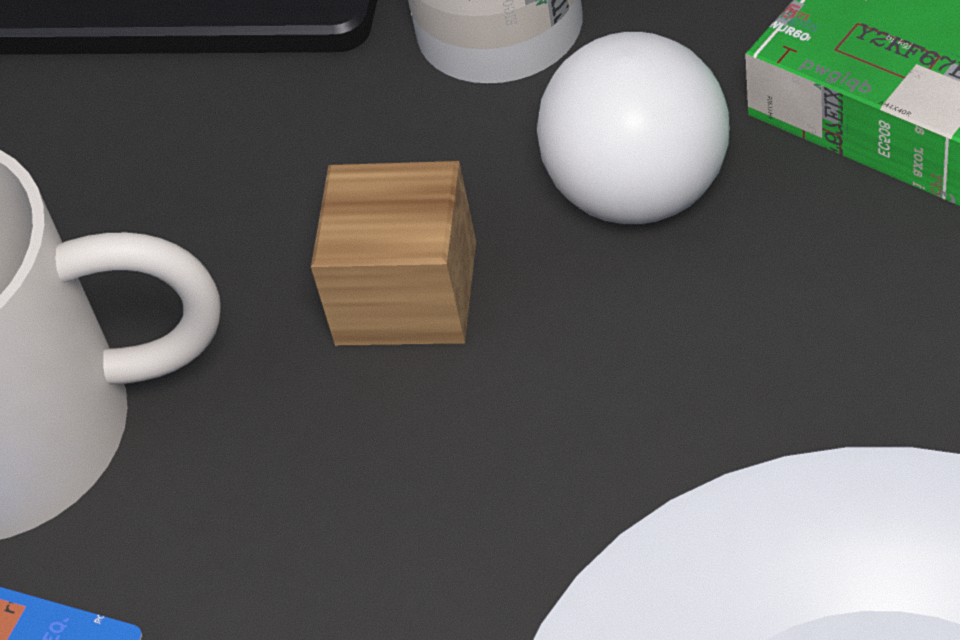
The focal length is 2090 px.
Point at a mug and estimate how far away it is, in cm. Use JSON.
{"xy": [70, 350], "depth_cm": 55.3}
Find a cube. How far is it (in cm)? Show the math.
Location: (395, 253)
Endpoints: (392, 163), (394, 343)
Apparent size = sqrt((394 - 392)^2 + (343 - 163)^2) = 180 px
Actual size ≈ 5.1 cm
Distance = focal length * actual size / apparent size = 2090 * 5.1 / 180 = 59.2 cm
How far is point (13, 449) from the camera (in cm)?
55.0
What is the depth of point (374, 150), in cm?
64.7
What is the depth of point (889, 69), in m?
0.601
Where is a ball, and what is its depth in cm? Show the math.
Location: (633, 128)
Endpoints: (537, 128), (728, 128)
Apparent size = 728 - 537 = 191 px
Actual size ≈ 5.4 cm
Distance = focal length * actual size / apparent size = 2090 * 5.4 / 191 = 59.1 cm
